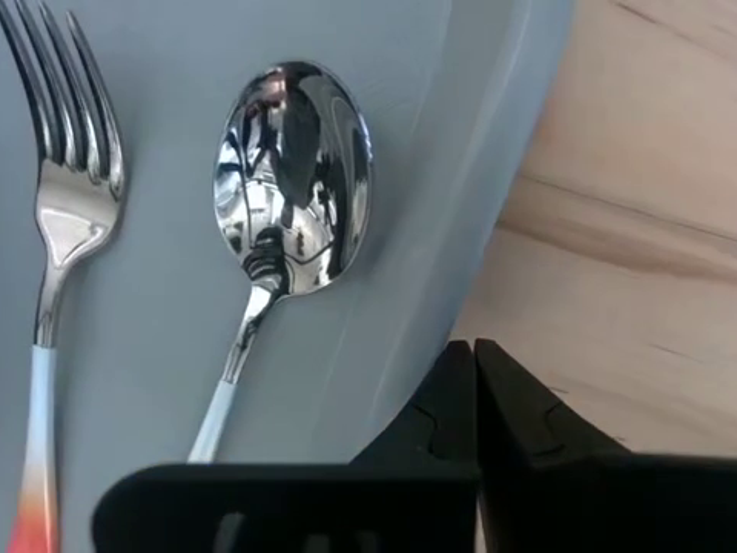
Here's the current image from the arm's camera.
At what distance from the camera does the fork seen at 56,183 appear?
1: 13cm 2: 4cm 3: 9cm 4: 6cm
1
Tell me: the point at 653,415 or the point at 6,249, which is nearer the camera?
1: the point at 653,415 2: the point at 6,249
1
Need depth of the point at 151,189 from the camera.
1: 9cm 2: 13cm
2
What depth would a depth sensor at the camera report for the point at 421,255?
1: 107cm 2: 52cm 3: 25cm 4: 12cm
4
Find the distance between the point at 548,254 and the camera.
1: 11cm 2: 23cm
1
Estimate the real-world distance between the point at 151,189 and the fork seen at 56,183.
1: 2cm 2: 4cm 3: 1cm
1
